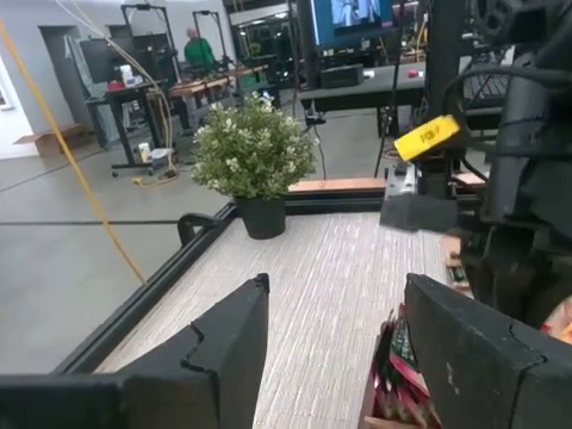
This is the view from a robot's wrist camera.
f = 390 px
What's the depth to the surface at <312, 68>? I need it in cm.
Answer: 114.5 centimetres
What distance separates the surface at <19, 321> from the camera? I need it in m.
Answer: 2.091 metres
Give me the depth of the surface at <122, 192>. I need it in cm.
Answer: 396.6 centimetres
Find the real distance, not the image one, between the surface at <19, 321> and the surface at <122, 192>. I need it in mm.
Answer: 2051 millimetres
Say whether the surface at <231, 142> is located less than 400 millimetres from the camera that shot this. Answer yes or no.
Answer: no
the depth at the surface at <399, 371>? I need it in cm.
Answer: 24.3 centimetres
